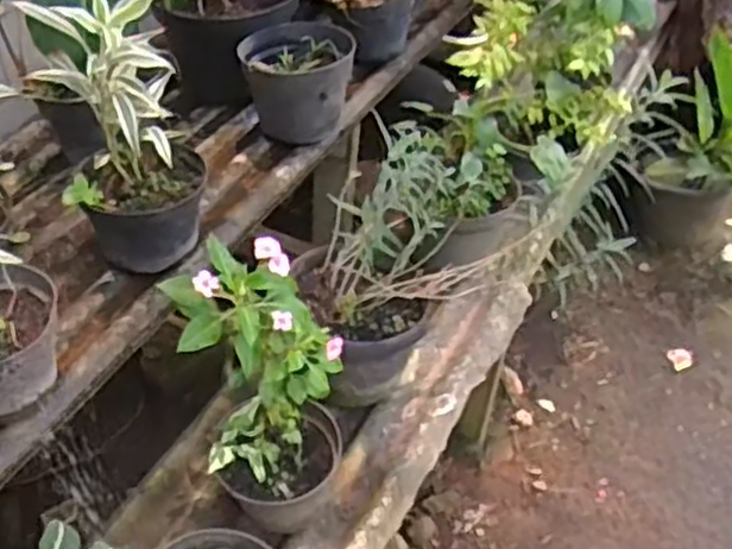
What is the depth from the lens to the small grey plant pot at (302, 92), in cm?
137.9
